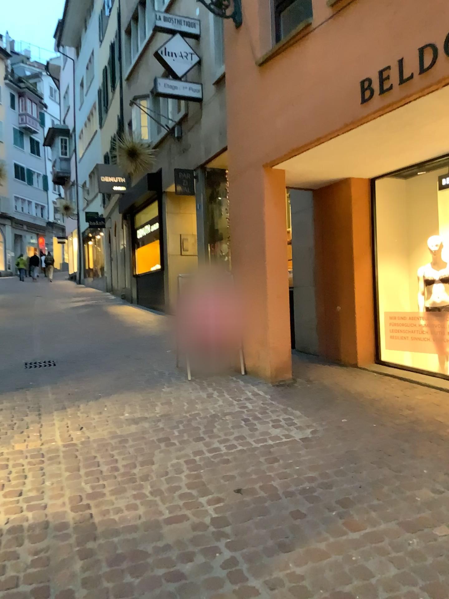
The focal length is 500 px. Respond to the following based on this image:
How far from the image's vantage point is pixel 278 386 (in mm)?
4855

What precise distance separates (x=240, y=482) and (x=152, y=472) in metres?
0.54

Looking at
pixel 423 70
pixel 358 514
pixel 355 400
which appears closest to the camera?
pixel 358 514

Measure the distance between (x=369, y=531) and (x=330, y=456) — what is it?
83 cm

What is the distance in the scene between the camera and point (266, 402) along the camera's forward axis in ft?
14.2

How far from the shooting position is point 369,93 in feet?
12.1

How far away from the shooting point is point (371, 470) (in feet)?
9.68

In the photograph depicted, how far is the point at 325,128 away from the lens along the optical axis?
4.21 meters

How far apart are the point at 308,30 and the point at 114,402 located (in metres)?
3.67

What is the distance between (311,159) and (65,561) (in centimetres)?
382

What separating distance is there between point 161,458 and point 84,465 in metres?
0.47

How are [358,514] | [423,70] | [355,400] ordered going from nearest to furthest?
[358,514] < [423,70] < [355,400]

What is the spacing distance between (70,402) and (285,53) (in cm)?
379

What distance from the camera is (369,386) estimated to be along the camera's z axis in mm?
4676

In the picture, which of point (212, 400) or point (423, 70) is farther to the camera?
point (212, 400)

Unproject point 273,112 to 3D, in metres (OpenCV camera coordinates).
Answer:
(0.49, -1.77, 4.88)

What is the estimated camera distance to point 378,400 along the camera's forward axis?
4250mm

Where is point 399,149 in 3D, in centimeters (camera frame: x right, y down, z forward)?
(154, -125, 434)

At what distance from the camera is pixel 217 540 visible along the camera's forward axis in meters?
2.25

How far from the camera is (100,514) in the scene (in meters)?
2.49

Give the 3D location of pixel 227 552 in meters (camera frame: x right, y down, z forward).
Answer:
(0.01, 1.13, 2.16)
